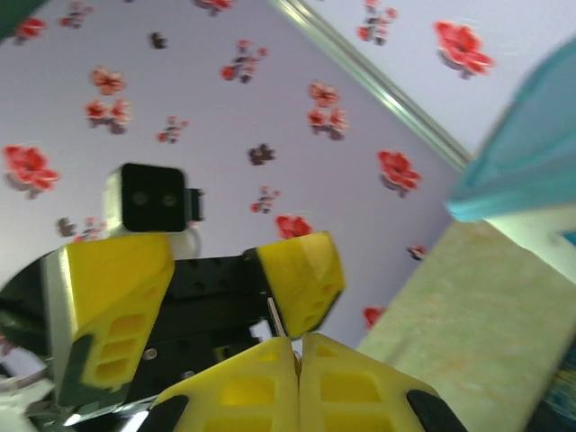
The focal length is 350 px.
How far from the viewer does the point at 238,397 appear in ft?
0.238

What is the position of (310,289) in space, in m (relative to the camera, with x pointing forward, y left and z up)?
(0.180, -0.010, -0.037)

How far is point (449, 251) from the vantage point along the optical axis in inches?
25.44

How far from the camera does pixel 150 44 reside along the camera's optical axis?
75.9 centimetres

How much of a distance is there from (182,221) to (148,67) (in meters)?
0.670

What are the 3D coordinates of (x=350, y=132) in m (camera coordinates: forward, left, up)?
(0.795, -0.136, 0.190)

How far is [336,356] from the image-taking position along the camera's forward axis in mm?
77

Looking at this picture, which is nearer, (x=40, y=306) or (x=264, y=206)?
(x=40, y=306)

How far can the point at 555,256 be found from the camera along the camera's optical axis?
0.983 feet

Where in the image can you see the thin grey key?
(276, 316)

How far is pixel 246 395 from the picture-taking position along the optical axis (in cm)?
7.2

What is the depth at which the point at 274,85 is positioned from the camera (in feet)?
2.570

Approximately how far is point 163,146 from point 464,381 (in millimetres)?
672

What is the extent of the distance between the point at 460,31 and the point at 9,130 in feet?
2.864

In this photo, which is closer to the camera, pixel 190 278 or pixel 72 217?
pixel 190 278

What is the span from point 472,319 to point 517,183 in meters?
0.285

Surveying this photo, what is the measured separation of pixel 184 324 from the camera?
7.33 inches

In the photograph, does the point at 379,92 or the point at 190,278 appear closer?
the point at 190,278
